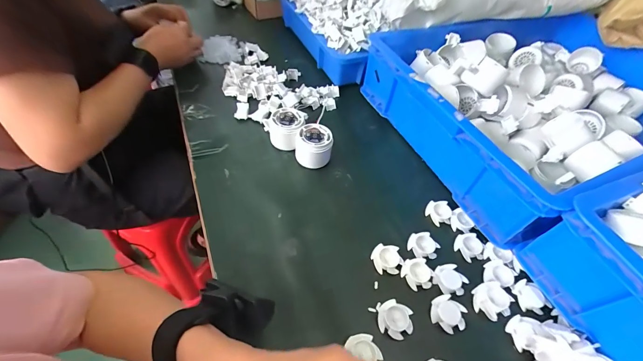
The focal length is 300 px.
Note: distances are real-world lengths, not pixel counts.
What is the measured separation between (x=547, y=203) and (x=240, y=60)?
0.625 meters

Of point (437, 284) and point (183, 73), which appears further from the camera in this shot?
point (183, 73)

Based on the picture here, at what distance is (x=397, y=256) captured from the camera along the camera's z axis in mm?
402

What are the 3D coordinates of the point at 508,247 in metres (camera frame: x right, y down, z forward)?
(0.260, 0.094, 0.419)

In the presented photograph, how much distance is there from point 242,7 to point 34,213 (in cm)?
72.0

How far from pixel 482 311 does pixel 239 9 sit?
93.4 cm

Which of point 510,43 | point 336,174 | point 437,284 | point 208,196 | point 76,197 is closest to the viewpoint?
point 437,284

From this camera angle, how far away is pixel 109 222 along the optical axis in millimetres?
644

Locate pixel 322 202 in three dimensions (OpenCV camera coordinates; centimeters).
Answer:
(0.2, 3.3, 44.3)

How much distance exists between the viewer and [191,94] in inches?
22.80

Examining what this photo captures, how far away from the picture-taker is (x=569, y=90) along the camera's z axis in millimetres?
543

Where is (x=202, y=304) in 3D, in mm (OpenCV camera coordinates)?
(-101, 105, 255)

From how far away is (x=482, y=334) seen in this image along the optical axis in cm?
35.8

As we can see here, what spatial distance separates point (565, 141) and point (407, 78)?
26.6 cm

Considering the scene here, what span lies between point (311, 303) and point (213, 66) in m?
0.537

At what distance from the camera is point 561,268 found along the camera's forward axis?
13.94 inches

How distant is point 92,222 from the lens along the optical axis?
2.101ft

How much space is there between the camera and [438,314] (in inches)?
14.13

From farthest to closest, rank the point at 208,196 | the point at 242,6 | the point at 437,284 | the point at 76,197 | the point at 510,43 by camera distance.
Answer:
the point at 242,6, the point at 510,43, the point at 76,197, the point at 208,196, the point at 437,284

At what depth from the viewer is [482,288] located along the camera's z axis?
37.1 cm

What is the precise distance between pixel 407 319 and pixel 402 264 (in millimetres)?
70

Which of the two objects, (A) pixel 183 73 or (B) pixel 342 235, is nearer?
(B) pixel 342 235
